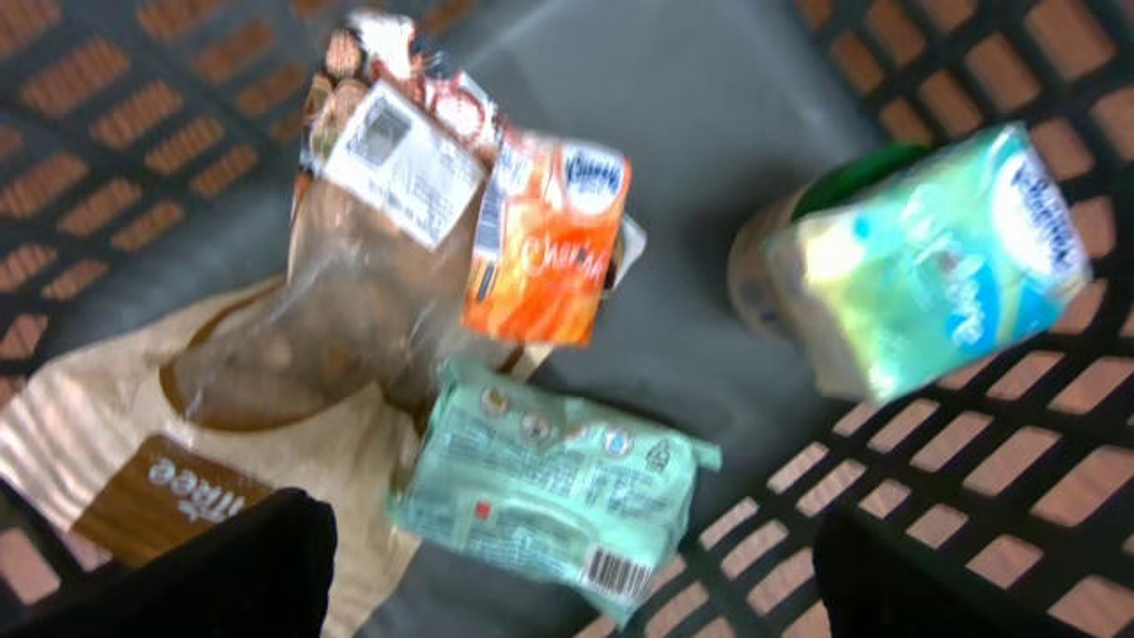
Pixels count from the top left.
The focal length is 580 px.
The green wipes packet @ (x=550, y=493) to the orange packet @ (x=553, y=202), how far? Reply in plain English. It comes to 11.0 cm.
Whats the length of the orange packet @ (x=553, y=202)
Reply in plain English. close to 7.2 cm
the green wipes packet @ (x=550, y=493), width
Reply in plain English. roughly 7.1 cm
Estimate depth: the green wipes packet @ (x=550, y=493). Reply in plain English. Maybe 22.2 cm.
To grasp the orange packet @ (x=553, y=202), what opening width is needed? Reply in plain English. I'd put it at 5.1 cm.
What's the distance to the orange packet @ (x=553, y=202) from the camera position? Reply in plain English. 20.0 cm, roughly.
